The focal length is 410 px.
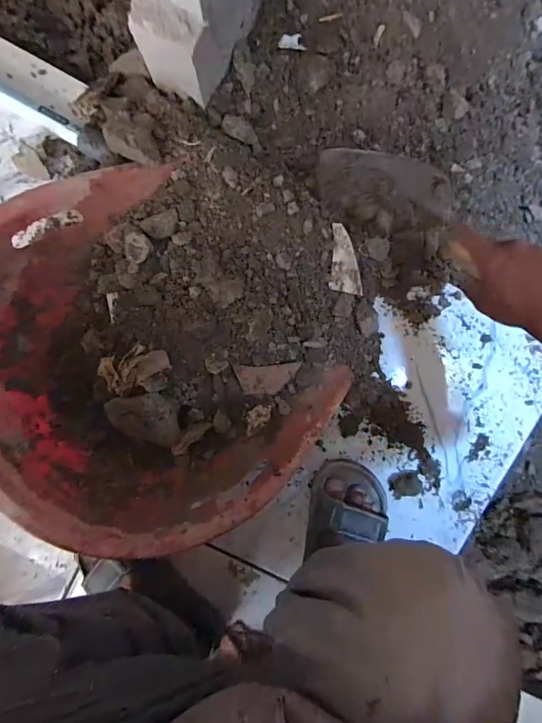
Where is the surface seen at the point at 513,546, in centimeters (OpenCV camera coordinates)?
(38.7, 29.6, 64.3)

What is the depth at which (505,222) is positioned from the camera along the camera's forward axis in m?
0.62

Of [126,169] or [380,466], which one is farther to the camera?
[380,466]

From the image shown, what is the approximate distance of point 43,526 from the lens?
398 mm

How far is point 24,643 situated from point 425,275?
1.897 feet

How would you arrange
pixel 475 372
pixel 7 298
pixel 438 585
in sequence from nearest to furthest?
pixel 438 585, pixel 7 298, pixel 475 372

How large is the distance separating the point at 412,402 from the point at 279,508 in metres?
0.25

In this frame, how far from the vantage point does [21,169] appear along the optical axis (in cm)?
53.6

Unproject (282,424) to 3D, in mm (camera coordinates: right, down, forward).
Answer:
(16, 88, 563)

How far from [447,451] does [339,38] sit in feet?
2.03

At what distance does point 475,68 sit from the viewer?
0.63 m

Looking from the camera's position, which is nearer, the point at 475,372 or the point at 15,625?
the point at 15,625

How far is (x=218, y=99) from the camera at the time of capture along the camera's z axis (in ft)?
1.77

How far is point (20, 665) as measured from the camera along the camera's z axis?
0.999ft

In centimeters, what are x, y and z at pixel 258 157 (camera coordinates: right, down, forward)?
(-1.7, -27.2, 54.4)

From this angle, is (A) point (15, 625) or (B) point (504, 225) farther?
(B) point (504, 225)

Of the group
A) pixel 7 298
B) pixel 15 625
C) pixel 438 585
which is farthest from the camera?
pixel 7 298

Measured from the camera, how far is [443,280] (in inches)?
22.09

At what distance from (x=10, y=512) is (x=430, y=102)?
2.496 ft

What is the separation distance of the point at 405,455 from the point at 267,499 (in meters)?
0.23

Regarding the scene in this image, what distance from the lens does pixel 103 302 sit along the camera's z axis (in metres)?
0.54

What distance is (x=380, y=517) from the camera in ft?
1.87

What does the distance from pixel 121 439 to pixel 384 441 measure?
14.87 inches
